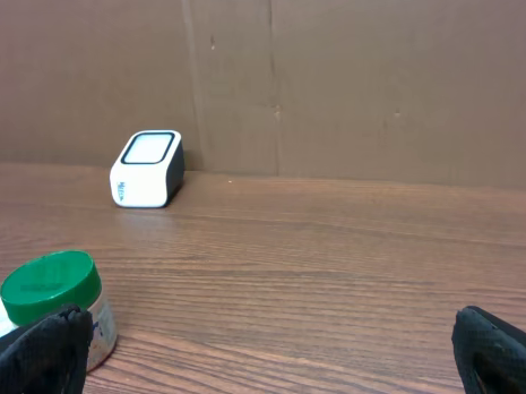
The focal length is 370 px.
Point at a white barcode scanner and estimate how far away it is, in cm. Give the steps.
Location: (148, 169)
Edges: (112, 168), (183, 168)
Span in pixels = 183 − 112 = 71 px
Physical span ≈ 10.9 cm
Depth = focal length × physical span ÷ span in pixels = 370 × 10.9 ÷ 71 = 56.8 cm
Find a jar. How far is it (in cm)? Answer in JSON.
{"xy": [54, 281], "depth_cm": 27.8}
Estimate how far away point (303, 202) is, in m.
0.562
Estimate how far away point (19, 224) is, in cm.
53.8
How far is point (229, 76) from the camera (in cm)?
60.9
